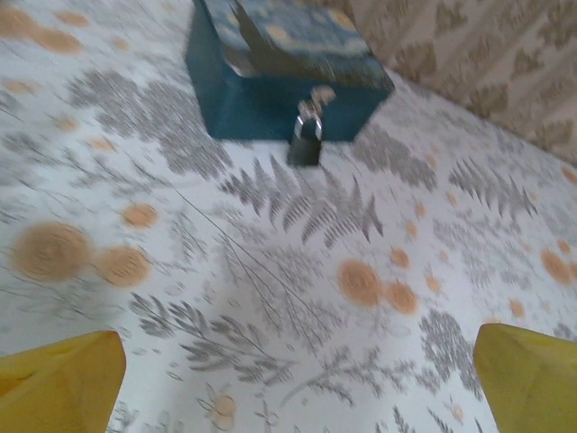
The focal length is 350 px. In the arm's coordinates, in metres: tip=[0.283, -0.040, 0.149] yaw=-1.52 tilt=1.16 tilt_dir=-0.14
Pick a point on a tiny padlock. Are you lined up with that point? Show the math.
Tiny padlock: pixel (306, 144)
Where the gripper would land if lowered vertically: (198, 419)
Gap right in the picture ≈ 0.055 m
Gap up in the picture ≈ 0.216 m
Picture right, in the arm's axes = (cos(yaw), sin(yaw)) = (cos(-1.52), sin(-1.52)) = (0.051, -0.999)
Picture up, in the arm's axes = (-sin(yaw), cos(yaw)) = (0.999, 0.051)
Move = gap right × picture right + gap up × picture up = 0.055 × (0.051, -0.999) + 0.216 × (0.999, 0.051) = (0.219, -0.044) m
New position = tip + move = (0.283, -0.040) + (0.219, -0.044) = (0.502, -0.084) m
Length of the move = √(0.219² + (-0.044)²) = 0.223 m
Lined up (within 0.02 m)? 0.223 ≥ 0.02, so no
